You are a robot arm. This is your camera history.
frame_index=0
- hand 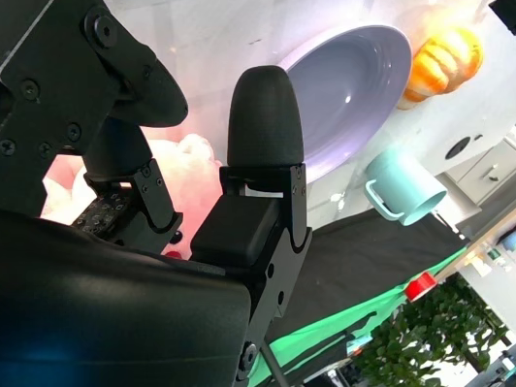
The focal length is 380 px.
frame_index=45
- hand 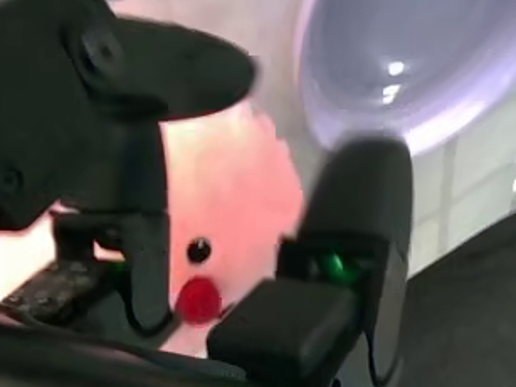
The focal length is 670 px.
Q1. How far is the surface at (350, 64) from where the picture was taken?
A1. 35.2 cm

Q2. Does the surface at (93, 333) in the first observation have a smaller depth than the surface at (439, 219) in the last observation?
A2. yes

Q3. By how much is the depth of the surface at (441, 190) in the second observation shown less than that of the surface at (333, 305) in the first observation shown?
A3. 41.8 cm

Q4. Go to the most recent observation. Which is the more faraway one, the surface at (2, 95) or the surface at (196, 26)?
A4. the surface at (196, 26)

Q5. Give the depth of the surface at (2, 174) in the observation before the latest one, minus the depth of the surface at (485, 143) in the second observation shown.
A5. -42.2 cm

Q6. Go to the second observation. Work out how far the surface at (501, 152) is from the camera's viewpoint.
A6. 50.9 cm

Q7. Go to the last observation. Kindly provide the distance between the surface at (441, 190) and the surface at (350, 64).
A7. 18.5 cm

